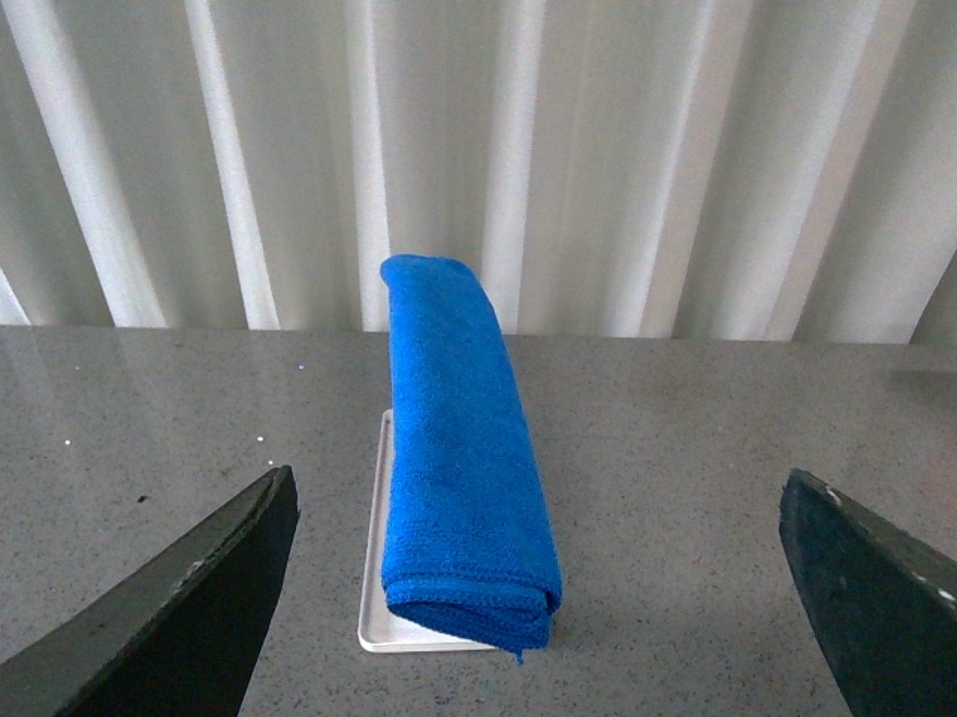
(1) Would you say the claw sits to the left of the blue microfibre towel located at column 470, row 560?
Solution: no
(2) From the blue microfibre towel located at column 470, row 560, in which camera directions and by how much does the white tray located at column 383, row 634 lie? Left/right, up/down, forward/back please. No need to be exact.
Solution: 0.06 meters left, then 0.08 meters down, then 0.09 meters forward
